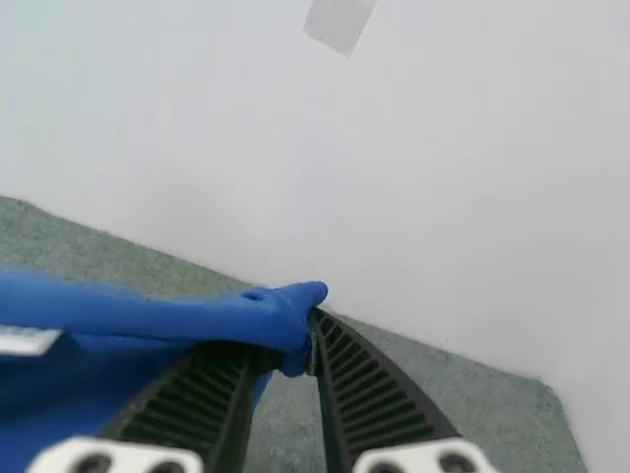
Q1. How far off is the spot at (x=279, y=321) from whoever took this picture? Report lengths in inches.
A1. 4.5 in

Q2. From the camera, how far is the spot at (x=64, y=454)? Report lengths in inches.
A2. 2.7 in

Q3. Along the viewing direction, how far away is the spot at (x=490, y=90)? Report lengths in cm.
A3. 48.7 cm

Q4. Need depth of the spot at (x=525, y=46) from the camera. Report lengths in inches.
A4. 18.2 in

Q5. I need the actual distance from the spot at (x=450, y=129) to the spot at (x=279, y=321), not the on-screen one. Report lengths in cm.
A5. 45.2 cm

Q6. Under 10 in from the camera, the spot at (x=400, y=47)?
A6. No

